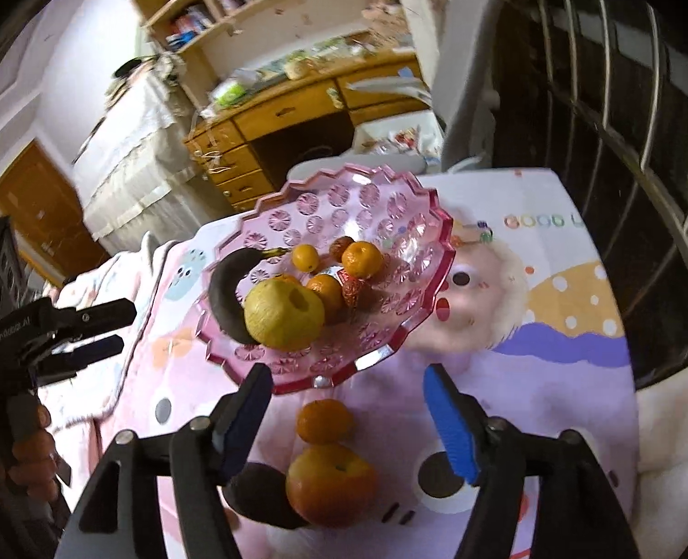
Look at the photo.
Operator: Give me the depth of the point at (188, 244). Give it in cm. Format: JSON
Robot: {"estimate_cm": 81.7}
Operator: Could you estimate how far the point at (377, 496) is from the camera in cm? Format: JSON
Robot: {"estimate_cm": 17.8}
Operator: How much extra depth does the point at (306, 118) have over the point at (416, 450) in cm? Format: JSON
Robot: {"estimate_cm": 81.9}
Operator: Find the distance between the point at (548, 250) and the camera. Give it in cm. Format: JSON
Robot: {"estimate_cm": 24.7}
